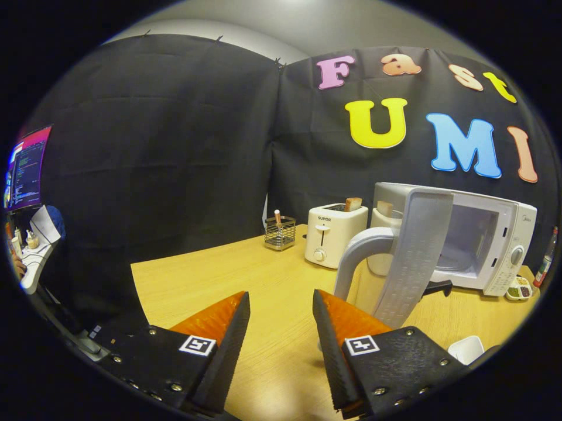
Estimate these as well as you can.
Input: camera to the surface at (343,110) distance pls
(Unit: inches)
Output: Approx. 31.8 inches
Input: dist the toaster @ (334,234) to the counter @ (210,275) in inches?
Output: Approx. 11.6 inches
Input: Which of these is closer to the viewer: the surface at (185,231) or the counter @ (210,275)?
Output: The counter @ (210,275)
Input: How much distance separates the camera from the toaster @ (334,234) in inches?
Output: Approx. 16.0 inches
